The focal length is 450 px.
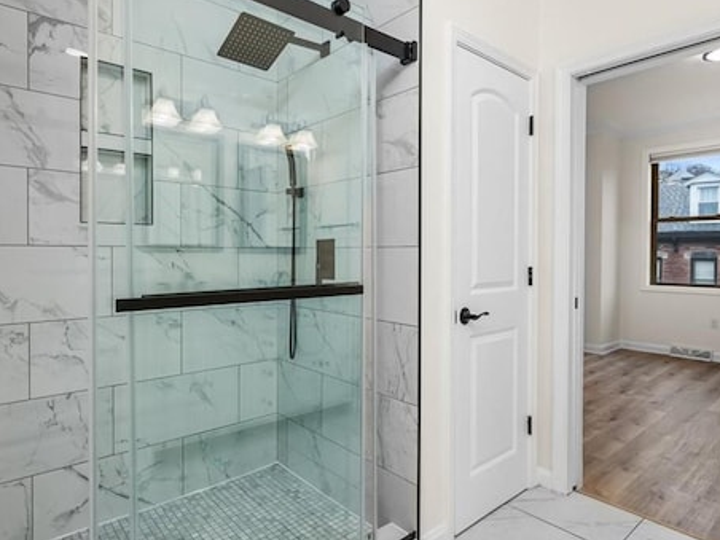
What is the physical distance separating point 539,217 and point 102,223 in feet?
6.89

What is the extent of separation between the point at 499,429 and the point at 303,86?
1.80m

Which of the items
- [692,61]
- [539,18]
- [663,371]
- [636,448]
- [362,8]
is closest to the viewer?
[362,8]

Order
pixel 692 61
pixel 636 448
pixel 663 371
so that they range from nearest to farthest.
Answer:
pixel 636 448
pixel 692 61
pixel 663 371

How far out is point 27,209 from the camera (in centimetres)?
177

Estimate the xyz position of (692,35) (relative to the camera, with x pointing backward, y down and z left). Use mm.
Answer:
(-2019, -1006, -1415)

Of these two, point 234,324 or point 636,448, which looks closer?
point 234,324

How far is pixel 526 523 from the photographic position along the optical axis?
2.17m

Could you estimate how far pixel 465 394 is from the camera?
6.77 feet

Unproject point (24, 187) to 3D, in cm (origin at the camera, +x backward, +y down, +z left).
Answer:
(-176, -34, 138)

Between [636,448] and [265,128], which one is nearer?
[265,128]

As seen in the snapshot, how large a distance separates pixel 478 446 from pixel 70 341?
188cm

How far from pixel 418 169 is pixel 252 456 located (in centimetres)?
127

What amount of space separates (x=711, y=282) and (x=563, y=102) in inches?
176

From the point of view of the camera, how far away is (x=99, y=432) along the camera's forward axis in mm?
1123

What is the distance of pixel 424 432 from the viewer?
1895 mm

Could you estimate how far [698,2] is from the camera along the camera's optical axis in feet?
6.59

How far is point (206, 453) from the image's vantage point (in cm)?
147

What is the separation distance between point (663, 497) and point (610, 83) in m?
3.48

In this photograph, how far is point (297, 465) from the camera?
1.77m

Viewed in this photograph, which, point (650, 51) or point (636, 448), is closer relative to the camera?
point (650, 51)

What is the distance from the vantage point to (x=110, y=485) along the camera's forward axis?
1.15 metres

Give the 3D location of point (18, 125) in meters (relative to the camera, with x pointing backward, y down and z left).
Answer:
(-1.73, -0.59, 1.39)
